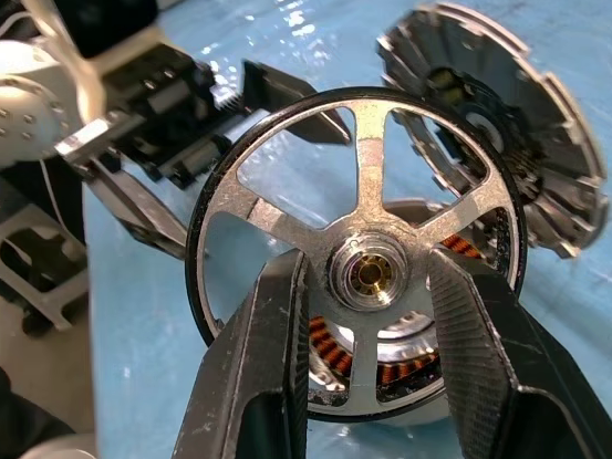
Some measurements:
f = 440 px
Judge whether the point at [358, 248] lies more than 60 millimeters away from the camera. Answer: yes
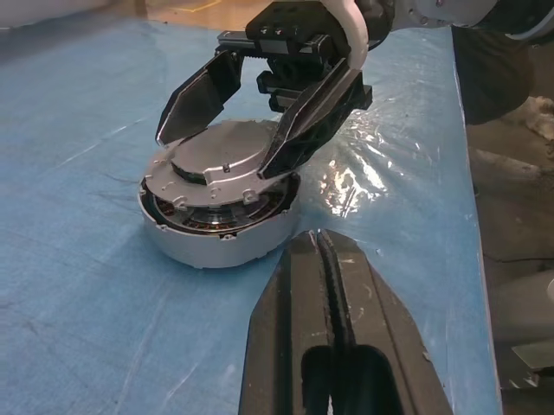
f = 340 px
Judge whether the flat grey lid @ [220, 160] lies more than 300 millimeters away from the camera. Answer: no
